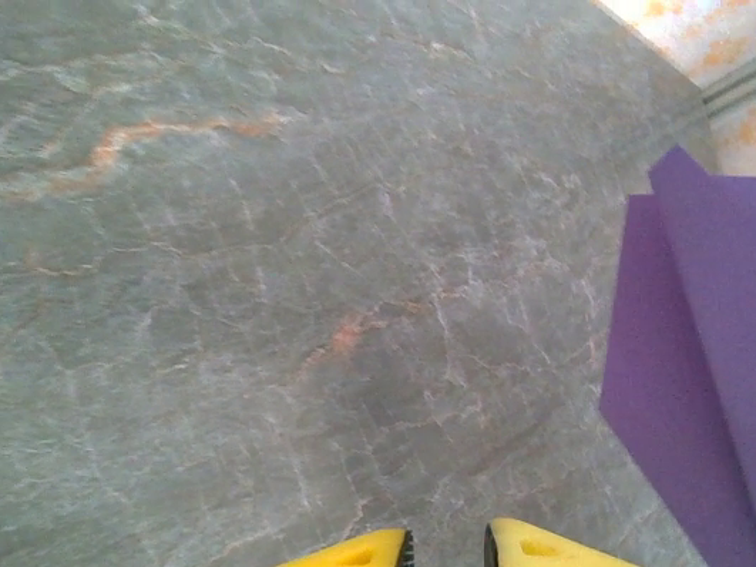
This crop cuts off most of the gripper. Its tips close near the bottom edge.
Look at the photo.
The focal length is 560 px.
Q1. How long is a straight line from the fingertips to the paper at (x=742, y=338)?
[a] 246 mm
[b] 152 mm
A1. b

